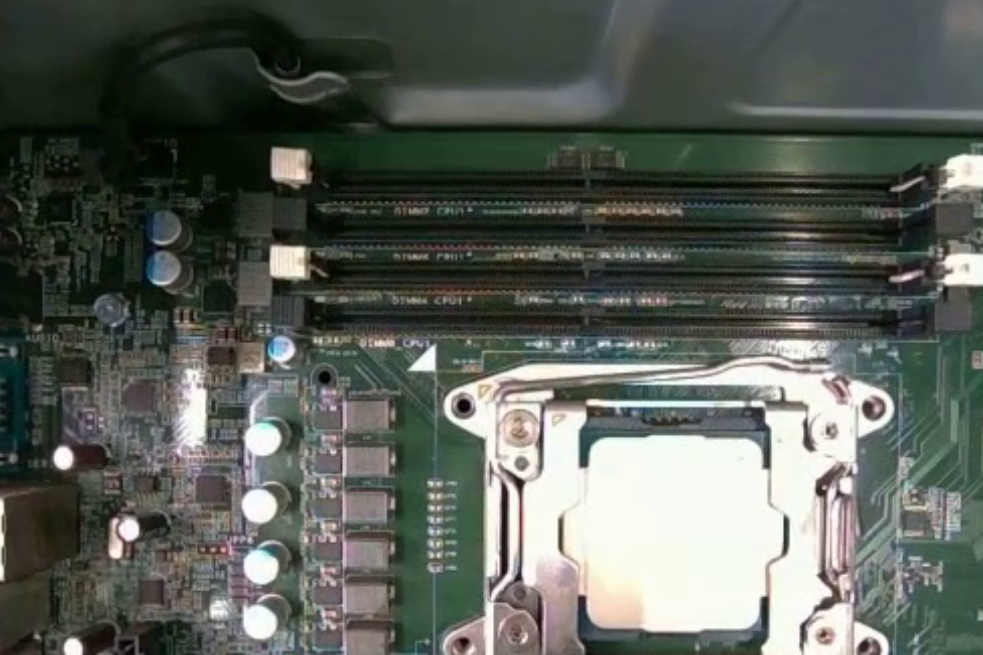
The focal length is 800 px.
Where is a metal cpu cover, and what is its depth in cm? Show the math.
Pixel: (687, 508)
Edges: (487, 532), (855, 521)
Span in the image = √((855 − 487)² + (532 − 521)²) = 368 px
Actual span ≈ 8.3 cm
Distance from the camera = focal length × actual span / span in the image = 800 × 8.3 / 368 = 18.0 cm
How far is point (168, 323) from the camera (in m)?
0.183
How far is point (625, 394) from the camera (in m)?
0.181
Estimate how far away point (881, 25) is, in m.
0.136
